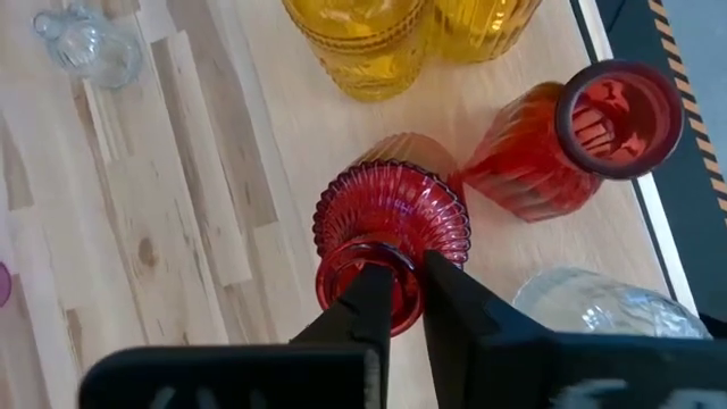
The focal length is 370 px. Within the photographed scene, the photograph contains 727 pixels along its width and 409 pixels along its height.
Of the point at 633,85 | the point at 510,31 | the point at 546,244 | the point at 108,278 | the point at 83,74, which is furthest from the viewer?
the point at 108,278

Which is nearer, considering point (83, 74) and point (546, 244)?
point (546, 244)

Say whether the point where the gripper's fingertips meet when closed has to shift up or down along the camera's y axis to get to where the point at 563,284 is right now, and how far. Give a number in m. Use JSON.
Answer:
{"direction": "down", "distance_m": 0.022}

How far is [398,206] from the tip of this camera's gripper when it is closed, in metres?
0.019

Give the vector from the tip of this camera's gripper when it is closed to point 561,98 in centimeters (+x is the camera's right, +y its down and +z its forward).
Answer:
(5.0, -5.3, 0.7)

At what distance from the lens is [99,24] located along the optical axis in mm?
364

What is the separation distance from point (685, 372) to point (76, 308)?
20.69 inches

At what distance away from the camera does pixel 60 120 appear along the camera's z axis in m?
0.412

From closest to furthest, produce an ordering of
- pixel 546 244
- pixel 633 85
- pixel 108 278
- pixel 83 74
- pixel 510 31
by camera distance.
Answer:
pixel 633 85
pixel 510 31
pixel 546 244
pixel 83 74
pixel 108 278

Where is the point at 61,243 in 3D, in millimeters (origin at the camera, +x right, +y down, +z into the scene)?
(-347, 43, 410)

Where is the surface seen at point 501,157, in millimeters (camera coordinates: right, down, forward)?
(56, -21, 159)

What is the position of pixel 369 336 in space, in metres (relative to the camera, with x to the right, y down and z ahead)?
(0.000, 0.022, 0.061)

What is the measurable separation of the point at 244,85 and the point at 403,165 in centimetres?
33.1

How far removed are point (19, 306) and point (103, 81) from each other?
0.891 ft

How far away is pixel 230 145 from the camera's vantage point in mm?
392

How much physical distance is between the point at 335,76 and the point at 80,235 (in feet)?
1.255

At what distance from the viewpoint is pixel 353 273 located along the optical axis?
0.098 metres

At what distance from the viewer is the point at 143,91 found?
1.322 ft

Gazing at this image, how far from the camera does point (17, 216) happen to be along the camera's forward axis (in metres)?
0.416

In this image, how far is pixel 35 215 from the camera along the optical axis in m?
0.413

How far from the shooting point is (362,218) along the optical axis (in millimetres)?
113

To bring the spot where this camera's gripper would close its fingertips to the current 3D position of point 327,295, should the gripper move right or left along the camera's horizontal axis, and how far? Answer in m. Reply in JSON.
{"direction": "left", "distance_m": 0.022}

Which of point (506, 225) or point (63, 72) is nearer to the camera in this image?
point (506, 225)

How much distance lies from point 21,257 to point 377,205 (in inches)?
19.83

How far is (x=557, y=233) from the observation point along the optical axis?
0.710 feet

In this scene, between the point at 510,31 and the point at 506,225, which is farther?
the point at 506,225

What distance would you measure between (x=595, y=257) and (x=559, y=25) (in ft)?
0.457
